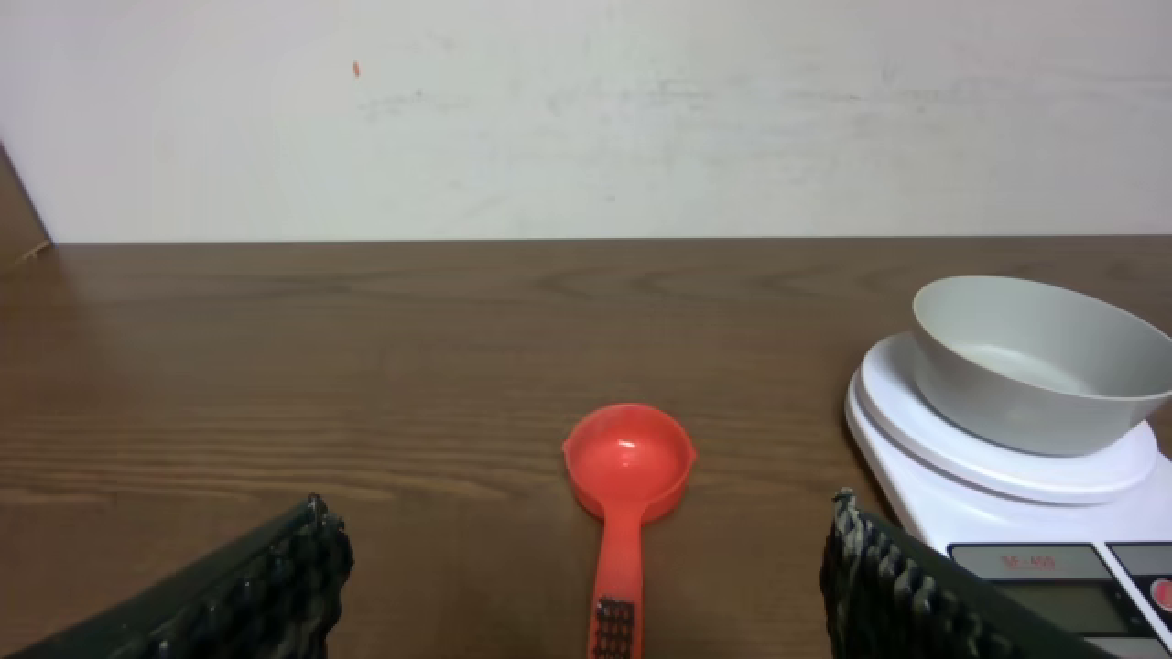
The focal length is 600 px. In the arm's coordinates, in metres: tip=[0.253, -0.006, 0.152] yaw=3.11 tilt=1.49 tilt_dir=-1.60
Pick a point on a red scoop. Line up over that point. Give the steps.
Red scoop: at (625, 480)
Going straight down, the gripper lands: below the picture
Error right in the picture: about 0.018 m
Error up in the picture: about 0.167 m
Picture right, in the arm's axes = (cos(yaw), sin(yaw)) = (cos(3.11), sin(3.11)) = (-1.000, 0.032)
Picture up, in the arm's axes = (-sin(yaw), cos(yaw)) = (-0.032, -1.000)
Move = error right * picture right + error up * picture up = 0.018 * (-1.000, 0.032) + 0.167 * (-0.032, -1.000) = (-0.023, -0.166) m
Target = tip + move = (0.253, -0.006) + (-0.023, -0.166) = (0.230, -0.172) m
Length of the move = sqrt((-0.023)^2 + (-0.166)^2) = 0.168 m
Lined up already (within 0.02 m)? 0.168 >= 0.02, so no
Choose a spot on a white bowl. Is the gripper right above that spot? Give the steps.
White bowl: at (1037, 363)
Going straight down, the gripper lands: below the picture
Error right in the picture: about 0.263 m
Error up in the picture: about 0.224 m
Picture right, in the arm's axes = (cos(yaw), sin(yaw)) = (cos(3.11), sin(3.11)) = (-1.000, 0.032)
Picture up, in the arm's axes = (-sin(yaw), cos(yaw)) = (-0.032, -1.000)
Move = error right * picture right + error up * picture up = 0.263 * (-1.000, 0.032) + 0.224 * (-0.032, -1.000) = (-0.270, -0.216) m
Target = tip + move = (0.253, -0.006) + (-0.270, -0.216) = (-0.017, -0.222) m
Length of the move = sqrt((-0.270)^2 + (-0.216)^2) = 0.346 m
Lined up (within 0.02 m)? 0.346 >= 0.02, so no
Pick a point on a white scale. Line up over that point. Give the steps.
White scale: at (998, 467)
Going straight down, the gripper lands: below the picture
Error right in the picture: about 0.197 m
Error up in the picture: about 0.146 m
Picture right, in the arm's axes = (cos(yaw), sin(yaw)) = (cos(3.11), sin(3.11)) = (-1.000, 0.032)
Picture up, in the arm's axes = (-sin(yaw), cos(yaw)) = (-0.032, -1.000)
Move = error right * picture right + error up * picture up = 0.197 * (-1.000, 0.032) + 0.146 * (-0.032, -1.000) = (-0.202, -0.140) m
Target = tip + move = (0.253, -0.006) + (-0.202, -0.140) = (0.051, -0.146) m
Length of the move = sqrt((-0.202)^2 + (-0.140)^2) = 0.246 m
Lined up already (within 0.02 m)? 0.246 >= 0.02, so no
